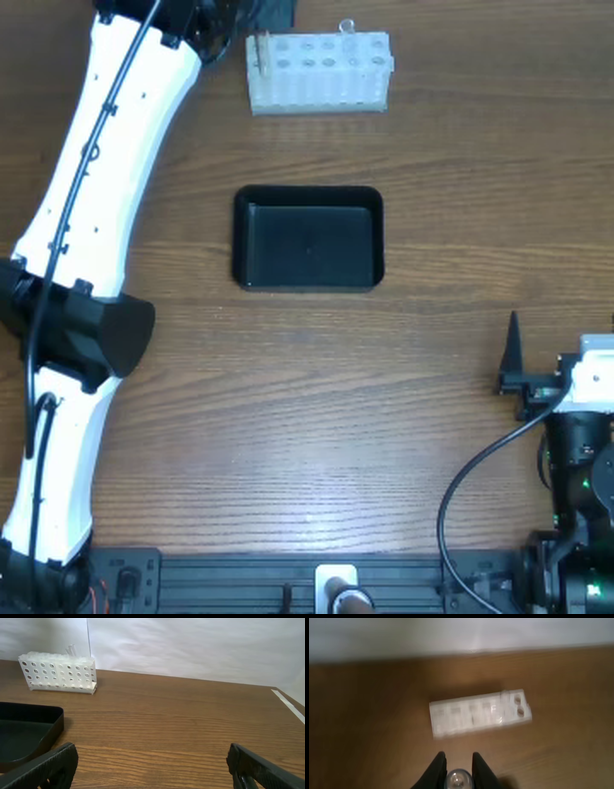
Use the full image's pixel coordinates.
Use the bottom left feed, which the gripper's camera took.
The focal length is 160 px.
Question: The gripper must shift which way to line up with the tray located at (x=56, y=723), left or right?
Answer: Left

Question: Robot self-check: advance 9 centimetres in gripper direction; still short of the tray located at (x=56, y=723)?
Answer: Yes

